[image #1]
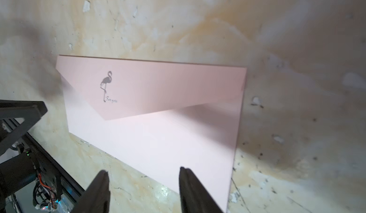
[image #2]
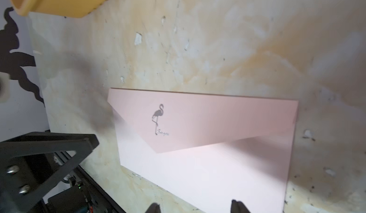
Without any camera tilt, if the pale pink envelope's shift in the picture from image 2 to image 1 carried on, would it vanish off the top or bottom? top
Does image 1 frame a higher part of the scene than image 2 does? no
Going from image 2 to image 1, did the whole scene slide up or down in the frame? up
